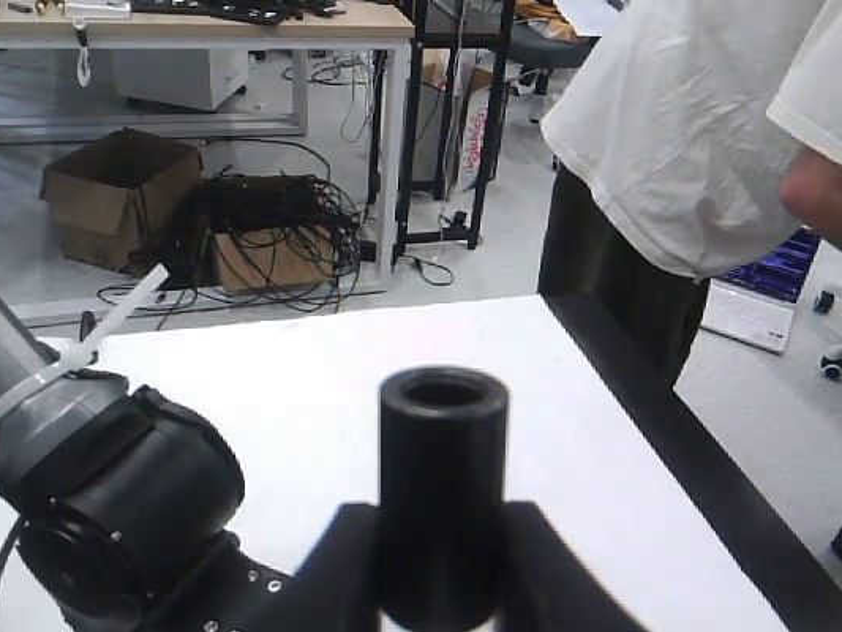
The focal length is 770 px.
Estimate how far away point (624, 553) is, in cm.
64.8
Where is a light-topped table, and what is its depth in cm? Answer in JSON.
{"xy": [171, 24], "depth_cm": 160.6}
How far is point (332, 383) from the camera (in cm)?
78.0
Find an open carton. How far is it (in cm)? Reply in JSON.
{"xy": [114, 190], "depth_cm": 198.2}
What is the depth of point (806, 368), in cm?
212.2
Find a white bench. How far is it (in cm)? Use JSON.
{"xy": [297, 364], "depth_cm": 79.8}
